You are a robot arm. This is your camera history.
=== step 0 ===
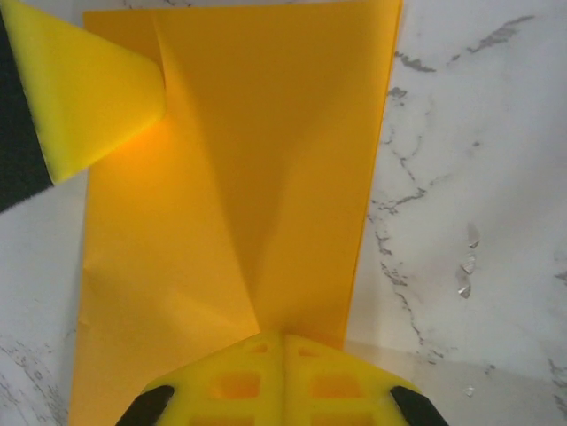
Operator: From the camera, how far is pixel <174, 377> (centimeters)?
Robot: The depth is 7cm.
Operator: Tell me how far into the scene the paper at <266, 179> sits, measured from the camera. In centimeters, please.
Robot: Approximately 8cm.
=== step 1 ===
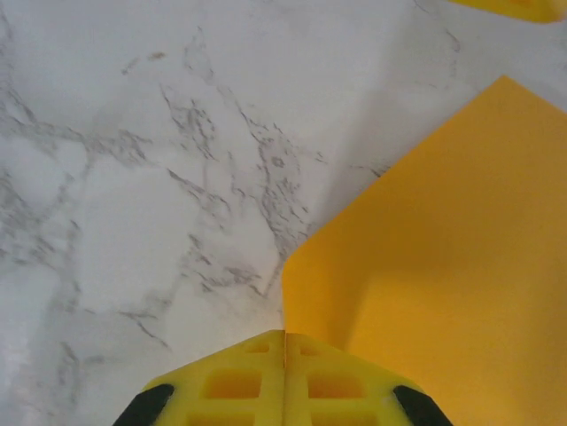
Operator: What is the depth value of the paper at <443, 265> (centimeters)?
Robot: Close to 12cm.
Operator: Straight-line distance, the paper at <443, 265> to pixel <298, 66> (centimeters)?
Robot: Close to 11cm.
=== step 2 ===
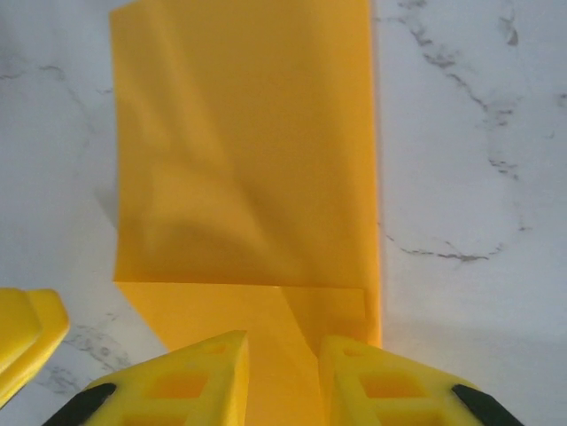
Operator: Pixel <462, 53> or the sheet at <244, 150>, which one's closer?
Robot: Pixel <462, 53>, it seems.
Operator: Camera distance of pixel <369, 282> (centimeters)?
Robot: 9cm from the camera.
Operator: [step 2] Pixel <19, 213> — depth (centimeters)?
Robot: I'd estimate 17cm.
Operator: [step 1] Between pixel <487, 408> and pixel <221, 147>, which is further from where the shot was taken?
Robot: Probably pixel <221, 147>.
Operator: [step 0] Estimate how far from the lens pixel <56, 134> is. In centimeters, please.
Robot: The depth is 6cm.
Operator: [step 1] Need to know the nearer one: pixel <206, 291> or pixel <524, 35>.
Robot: Pretty sure it's pixel <206, 291>.
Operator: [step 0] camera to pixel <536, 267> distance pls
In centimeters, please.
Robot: Looks like 6cm.
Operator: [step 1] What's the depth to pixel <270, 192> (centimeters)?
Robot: Depth: 13cm.
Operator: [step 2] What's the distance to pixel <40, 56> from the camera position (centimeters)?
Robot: Estimated at 15cm.
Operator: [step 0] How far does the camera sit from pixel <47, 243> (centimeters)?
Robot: The depth is 12cm.
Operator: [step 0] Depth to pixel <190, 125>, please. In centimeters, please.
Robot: Pixel <190, 125> sits about 9cm away.
